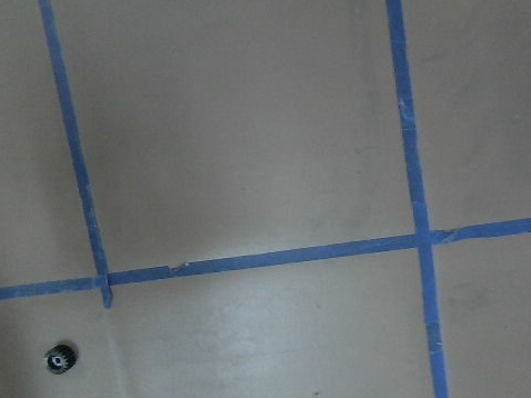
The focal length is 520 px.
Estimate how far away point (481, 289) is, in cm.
36.6
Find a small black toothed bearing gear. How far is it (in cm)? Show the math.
Position in the image: (59, 359)
Edge pixels: (47, 368), (73, 349)
Size in pixels = √((73 - 47)² + (368 - 349)²) = 32 px
True size ≈ 2.7 cm
Depth = focal length · true size / size in pixels = 520 · 2.7 / 32 = 43.9 cm
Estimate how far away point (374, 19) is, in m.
0.34
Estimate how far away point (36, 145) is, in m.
0.39
